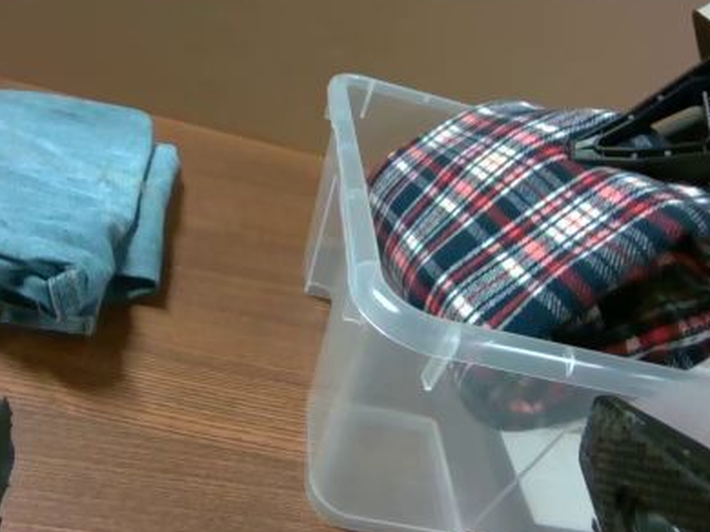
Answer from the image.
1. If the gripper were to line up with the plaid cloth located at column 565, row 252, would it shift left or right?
Right, judging by the image.
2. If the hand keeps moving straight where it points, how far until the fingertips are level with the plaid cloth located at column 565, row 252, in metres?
Around 0.140 metres to go.
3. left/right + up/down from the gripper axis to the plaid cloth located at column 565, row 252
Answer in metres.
Move the gripper 0.108 metres to the right and 0.047 metres down.
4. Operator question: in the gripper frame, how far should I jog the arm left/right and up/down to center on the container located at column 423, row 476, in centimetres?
To center the container located at column 423, row 476 on the tool axis, the gripper moves 5.2 centimetres to the right and 13.6 centimetres down.
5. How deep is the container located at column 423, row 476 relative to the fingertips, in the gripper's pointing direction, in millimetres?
105 millimetres.
